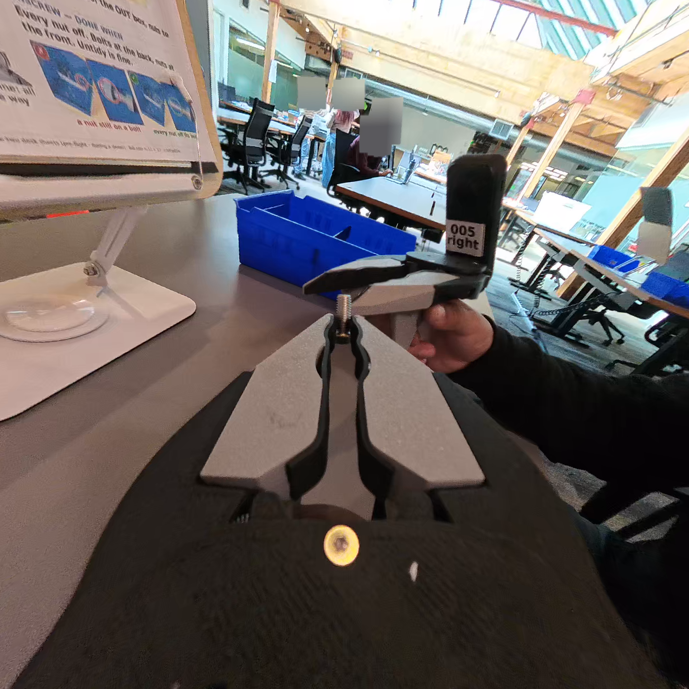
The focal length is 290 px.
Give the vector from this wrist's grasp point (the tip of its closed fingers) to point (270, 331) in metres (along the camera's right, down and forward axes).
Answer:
(-0.096, -0.002, 0.222)

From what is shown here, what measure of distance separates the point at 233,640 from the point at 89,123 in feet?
1.01

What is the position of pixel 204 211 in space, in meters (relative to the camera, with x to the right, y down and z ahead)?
(-0.316, -0.301, 0.654)

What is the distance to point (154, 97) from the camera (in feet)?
0.81

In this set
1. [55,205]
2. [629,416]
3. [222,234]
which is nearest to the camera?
[55,205]

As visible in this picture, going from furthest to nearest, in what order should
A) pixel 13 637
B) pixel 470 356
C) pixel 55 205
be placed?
pixel 470 356 → pixel 55 205 → pixel 13 637

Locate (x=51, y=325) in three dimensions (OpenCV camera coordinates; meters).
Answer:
(-0.274, -0.018, 0.271)

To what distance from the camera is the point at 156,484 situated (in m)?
0.06

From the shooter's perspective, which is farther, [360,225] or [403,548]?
[360,225]

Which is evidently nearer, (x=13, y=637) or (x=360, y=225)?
(x=13, y=637)

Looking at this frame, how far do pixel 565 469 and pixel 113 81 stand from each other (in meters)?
1.91

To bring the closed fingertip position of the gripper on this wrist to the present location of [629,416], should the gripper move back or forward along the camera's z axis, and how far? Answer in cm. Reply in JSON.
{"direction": "forward", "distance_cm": 15.3}

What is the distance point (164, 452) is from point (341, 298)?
95 mm

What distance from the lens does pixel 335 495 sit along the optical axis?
0.755 ft

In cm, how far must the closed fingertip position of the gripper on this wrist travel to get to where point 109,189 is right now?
19.6

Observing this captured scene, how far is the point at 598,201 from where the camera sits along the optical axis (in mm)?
4626

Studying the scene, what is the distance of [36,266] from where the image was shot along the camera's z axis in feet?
1.13

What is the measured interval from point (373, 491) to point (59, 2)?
13.38 inches

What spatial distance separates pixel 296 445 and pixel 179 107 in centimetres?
35.0

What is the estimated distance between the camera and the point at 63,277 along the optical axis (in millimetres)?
337

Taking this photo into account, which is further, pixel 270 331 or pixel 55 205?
pixel 270 331

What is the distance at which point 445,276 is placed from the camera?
0.705 feet

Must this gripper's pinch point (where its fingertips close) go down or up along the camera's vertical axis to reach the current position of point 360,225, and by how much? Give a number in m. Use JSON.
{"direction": "up", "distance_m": 0.230}

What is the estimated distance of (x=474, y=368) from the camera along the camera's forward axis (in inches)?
11.76

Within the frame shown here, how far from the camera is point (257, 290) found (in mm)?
445

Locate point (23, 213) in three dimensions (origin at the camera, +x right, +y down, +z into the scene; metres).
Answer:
(-0.199, -0.081, 0.179)

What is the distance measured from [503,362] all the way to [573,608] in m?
0.28
